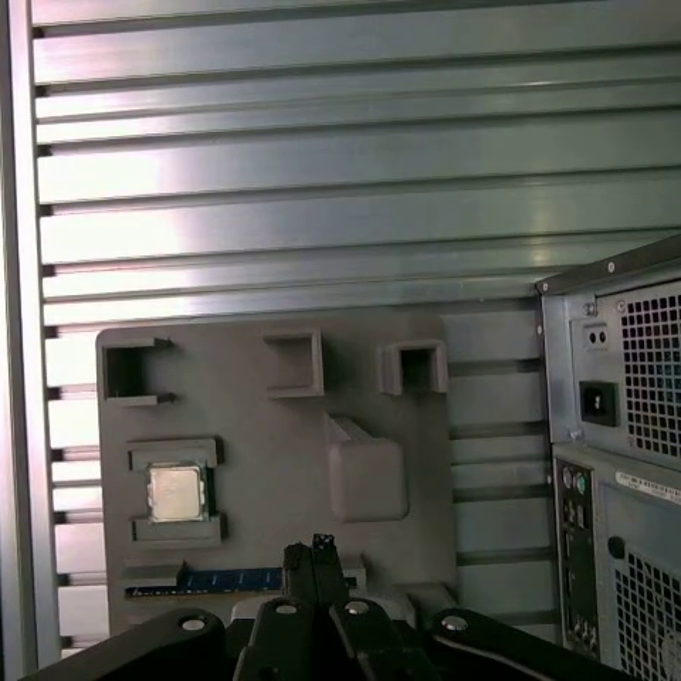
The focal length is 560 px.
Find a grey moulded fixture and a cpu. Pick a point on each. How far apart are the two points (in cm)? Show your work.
Grey moulded fixture: at (292, 468), depth ≈ 35.1 cm
Cpu: at (175, 494), depth ≈ 33.9 cm
Difference in the image plane ≈ 7.3 cm
Depth difference = 35.1 − 33.9 = 1.2 cm
Distance = √(difference in the image plane² + depth difference²) = √(7.3² + 1.2²) = 7.4 cm
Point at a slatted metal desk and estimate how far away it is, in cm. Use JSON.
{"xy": [292, 197], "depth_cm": 36.4}
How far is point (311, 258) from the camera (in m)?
0.363
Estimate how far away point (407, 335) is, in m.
0.355
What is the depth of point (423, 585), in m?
0.348
